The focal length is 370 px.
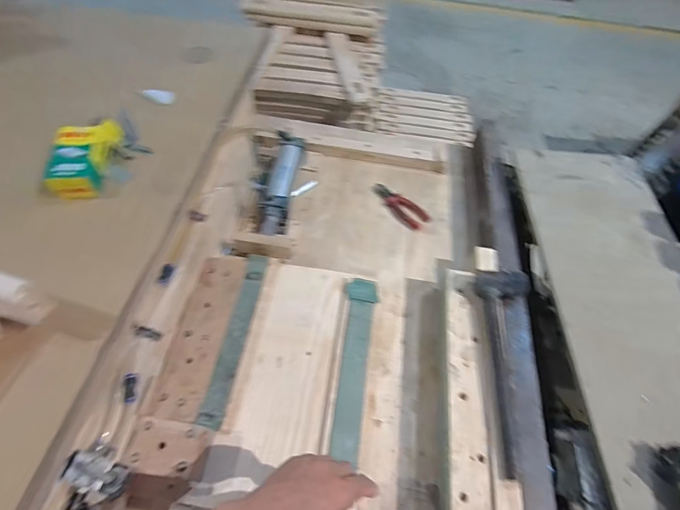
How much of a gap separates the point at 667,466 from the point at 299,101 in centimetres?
116.4

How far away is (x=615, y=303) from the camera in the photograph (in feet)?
2.023

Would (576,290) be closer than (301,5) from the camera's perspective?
Yes

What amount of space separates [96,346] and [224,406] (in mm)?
215

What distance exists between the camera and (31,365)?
48.0cm

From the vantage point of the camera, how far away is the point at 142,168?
0.691 m

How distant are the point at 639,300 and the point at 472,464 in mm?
395

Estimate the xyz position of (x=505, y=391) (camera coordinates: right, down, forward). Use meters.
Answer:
(0.259, 0.214, 0.577)

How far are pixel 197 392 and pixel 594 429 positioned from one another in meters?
0.588

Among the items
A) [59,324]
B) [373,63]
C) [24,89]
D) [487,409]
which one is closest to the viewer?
[59,324]

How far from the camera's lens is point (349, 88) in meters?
1.178

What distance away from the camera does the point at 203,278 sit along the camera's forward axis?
2.198 feet

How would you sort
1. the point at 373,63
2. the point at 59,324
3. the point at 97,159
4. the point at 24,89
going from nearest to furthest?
the point at 59,324 < the point at 97,159 < the point at 24,89 < the point at 373,63

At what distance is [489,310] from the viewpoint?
2.122 ft

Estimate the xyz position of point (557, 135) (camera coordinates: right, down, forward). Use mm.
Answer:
(1350, -744, 2286)

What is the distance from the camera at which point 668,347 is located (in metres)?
0.582

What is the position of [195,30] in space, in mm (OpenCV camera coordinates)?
(-437, -681, 1119)

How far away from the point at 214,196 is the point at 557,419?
0.739 m

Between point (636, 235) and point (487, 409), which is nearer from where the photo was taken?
point (487, 409)

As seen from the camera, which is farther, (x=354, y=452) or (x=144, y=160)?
(x=144, y=160)

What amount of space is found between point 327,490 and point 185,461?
0.250 metres

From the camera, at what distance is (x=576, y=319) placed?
602 mm

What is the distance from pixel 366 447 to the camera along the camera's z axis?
1.996ft
